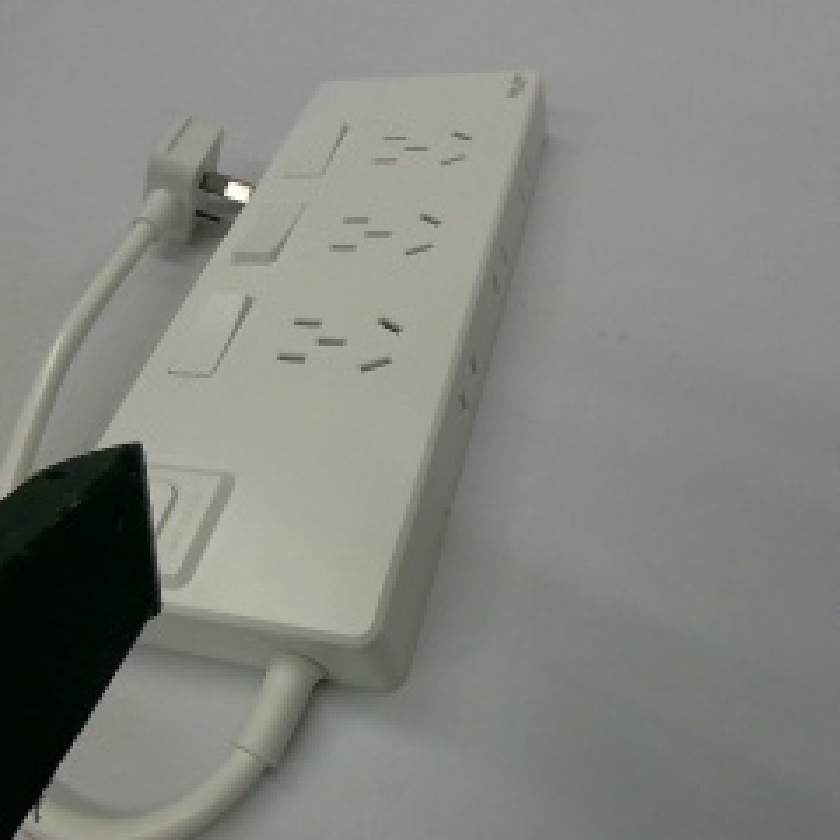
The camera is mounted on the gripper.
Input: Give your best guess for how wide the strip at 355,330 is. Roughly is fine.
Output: About 89 millimetres across.
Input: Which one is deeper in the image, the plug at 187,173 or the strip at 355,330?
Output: Looks like the plug.
